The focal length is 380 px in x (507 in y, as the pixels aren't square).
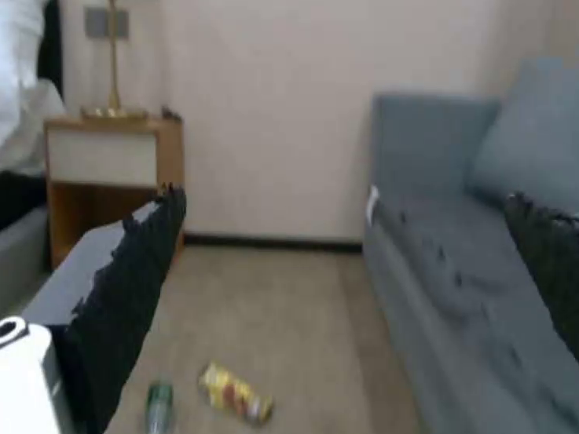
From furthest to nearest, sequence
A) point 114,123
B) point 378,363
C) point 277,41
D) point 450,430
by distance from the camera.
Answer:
1. point 277,41
2. point 114,123
3. point 378,363
4. point 450,430

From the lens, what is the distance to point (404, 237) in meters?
1.021

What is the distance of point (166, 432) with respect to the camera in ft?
2.762

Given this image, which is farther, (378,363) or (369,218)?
(369,218)

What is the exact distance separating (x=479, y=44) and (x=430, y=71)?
0.230m

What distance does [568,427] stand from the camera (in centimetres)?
43.3

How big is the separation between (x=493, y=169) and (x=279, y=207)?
0.894 metres

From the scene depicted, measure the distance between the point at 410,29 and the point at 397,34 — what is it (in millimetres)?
60

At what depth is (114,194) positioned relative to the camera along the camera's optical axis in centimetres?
164.8

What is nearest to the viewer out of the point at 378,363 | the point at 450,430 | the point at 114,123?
the point at 450,430

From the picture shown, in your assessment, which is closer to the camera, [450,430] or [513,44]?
[450,430]

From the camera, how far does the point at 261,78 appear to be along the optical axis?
1.649 meters

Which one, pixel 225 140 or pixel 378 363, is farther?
pixel 225 140

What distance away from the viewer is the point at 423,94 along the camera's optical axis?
5.024 feet

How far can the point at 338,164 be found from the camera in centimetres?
171.2

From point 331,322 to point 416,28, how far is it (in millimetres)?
1020

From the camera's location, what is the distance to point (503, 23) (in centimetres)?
158.7

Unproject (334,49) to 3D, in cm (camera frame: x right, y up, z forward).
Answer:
(19.6, 54.6, 162.1)

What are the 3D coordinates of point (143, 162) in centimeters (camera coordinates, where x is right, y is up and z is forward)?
(-51.3, 14.8, 137.4)

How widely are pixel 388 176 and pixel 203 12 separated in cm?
92.8

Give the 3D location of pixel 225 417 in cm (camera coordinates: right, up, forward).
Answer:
(-14.6, -35.0, 90.6)

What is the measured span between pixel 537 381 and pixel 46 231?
1494 mm

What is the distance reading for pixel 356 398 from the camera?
97.4 centimetres
